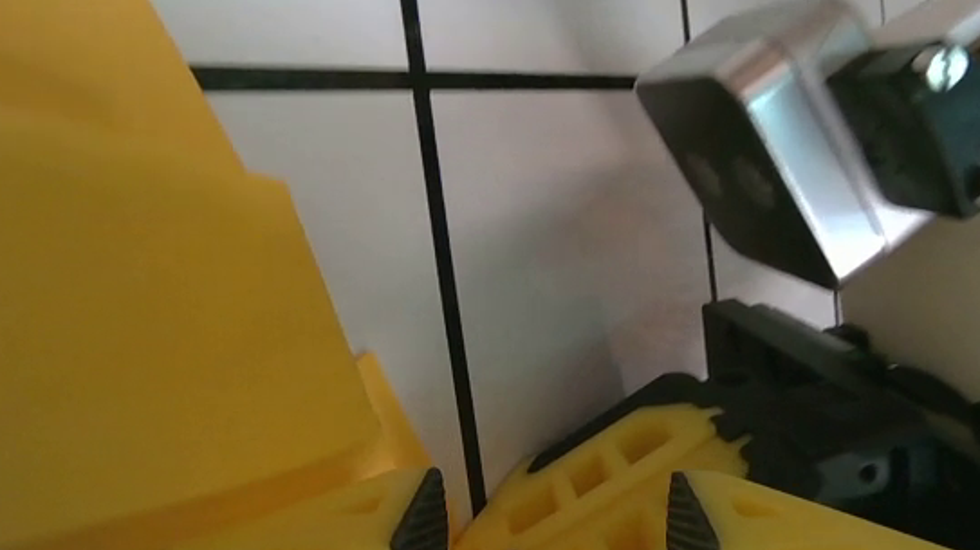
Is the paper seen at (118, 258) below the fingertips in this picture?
No.
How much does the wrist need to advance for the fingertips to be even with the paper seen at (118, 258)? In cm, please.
Around 0.9 cm to go.
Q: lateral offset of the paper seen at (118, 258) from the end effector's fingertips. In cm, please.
About 5.5 cm to the left.
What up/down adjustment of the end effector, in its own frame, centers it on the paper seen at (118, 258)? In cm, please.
Go 3.1 cm up.
